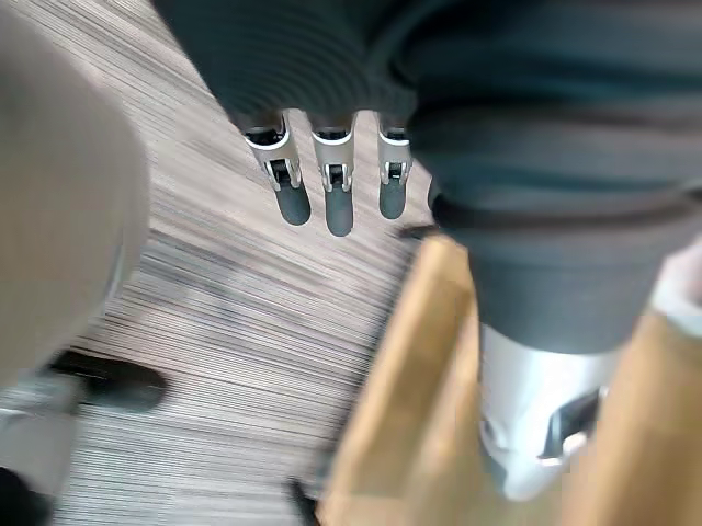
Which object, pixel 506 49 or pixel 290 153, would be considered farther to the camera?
pixel 290 153

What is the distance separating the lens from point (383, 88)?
0.070m

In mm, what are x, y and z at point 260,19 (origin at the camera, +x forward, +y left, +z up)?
(57, 17, 43)

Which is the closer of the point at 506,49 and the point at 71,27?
the point at 506,49

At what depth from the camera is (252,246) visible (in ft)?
1.807

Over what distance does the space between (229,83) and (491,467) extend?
4.51 inches

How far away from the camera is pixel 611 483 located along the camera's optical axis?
0.890 feet

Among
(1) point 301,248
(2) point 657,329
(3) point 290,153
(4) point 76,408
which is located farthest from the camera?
(1) point 301,248

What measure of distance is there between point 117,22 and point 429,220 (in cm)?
60.3

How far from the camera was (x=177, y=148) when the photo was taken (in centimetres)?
48.8

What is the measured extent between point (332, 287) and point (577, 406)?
57.4cm

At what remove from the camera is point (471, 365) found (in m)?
0.435

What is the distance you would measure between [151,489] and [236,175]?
0.503 meters

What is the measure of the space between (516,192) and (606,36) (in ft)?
0.069

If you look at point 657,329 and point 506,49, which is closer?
point 506,49

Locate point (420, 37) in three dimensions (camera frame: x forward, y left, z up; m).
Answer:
(0.050, -0.009, 0.035)

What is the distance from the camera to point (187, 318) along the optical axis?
512 millimetres

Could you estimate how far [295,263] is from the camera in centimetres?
59.0

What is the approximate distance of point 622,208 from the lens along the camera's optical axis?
1.96 inches

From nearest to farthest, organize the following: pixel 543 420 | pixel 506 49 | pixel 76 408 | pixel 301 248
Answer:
pixel 506 49 → pixel 543 420 → pixel 76 408 → pixel 301 248

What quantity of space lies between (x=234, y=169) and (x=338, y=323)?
32.8 centimetres

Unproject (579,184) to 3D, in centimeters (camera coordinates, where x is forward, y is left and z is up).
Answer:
(4.8, -3.2, 1.3)

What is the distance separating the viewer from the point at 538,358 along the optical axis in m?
0.063
